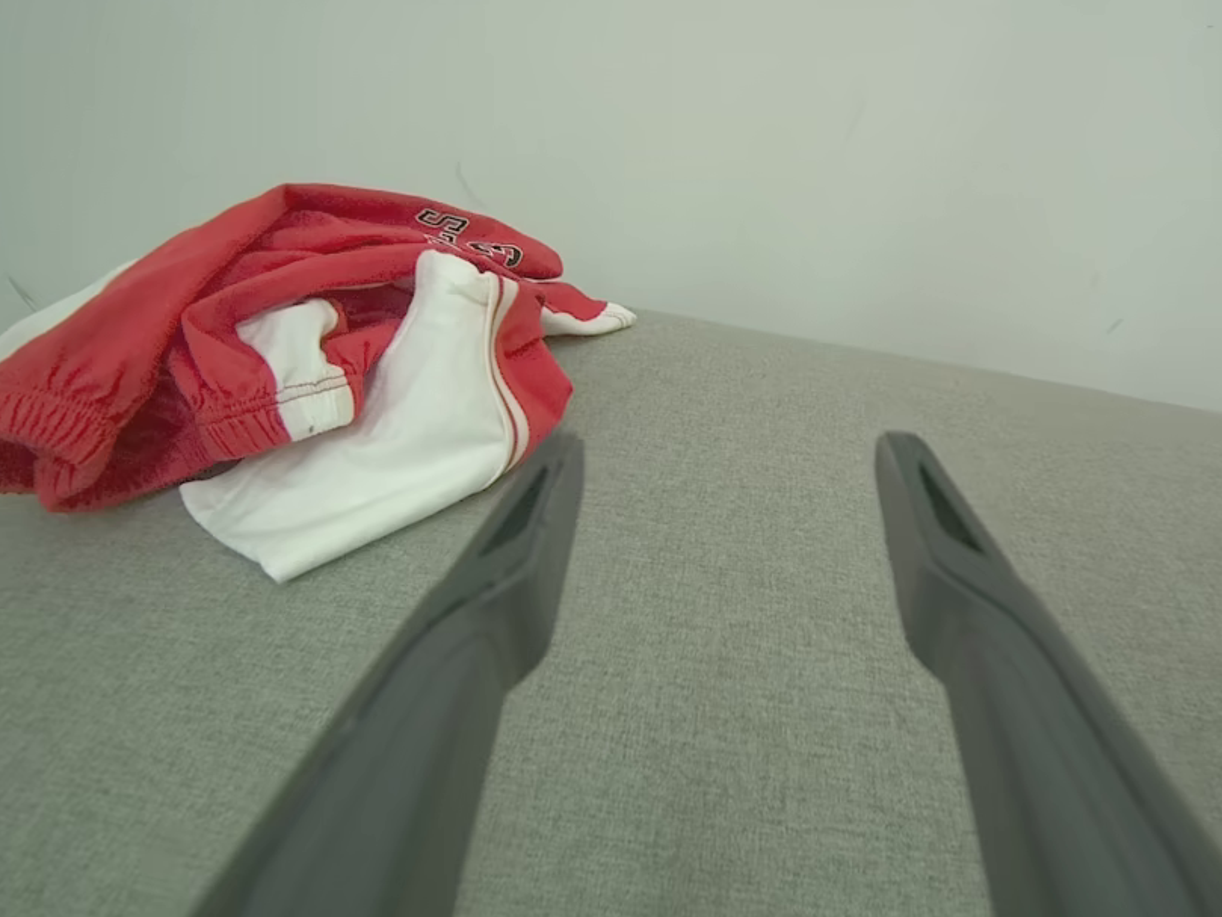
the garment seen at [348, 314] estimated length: 246 millimetres.
